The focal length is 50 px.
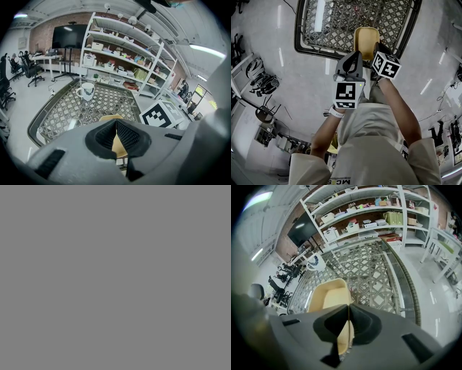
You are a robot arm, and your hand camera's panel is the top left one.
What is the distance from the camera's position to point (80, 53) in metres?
1.459

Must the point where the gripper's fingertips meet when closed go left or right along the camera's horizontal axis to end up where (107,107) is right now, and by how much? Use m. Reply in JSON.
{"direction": "left", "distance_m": 0.061}

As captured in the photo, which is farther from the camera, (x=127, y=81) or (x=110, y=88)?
(x=127, y=81)

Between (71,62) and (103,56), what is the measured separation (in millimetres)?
1032

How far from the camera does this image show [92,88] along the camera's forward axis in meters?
0.283

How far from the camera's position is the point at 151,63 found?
1.795 metres

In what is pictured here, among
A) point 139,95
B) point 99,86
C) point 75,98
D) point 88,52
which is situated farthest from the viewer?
point 139,95

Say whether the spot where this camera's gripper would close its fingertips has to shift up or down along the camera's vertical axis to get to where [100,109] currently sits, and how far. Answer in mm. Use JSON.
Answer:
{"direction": "down", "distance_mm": 50}

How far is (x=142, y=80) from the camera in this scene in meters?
1.649

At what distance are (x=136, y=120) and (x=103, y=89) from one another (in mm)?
363

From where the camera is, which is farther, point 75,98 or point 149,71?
point 149,71

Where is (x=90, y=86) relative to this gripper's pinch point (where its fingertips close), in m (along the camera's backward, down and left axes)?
(-0.197, -0.084, 0.156)

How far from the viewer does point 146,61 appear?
177.2 cm

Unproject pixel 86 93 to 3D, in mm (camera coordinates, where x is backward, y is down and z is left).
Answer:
(-272, 7, 159)

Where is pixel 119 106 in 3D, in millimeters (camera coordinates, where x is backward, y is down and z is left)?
(-375, 104, -26)

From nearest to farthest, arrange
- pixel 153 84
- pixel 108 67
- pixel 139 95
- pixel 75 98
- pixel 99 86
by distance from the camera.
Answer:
pixel 75 98
pixel 99 86
pixel 108 67
pixel 153 84
pixel 139 95

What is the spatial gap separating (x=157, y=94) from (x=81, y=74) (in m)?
3.220

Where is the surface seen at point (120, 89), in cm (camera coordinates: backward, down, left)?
(-57.7, -2.4, -5.5)

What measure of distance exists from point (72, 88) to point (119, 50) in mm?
1627

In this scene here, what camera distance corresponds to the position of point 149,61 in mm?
1770

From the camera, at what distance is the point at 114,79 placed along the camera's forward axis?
140.2cm

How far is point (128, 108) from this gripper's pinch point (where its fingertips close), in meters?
0.292

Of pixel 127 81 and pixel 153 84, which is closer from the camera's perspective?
pixel 153 84

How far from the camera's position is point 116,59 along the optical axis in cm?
174.1

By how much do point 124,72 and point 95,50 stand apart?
3.021 ft

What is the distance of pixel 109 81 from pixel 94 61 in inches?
26.19

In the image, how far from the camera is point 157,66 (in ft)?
6.289
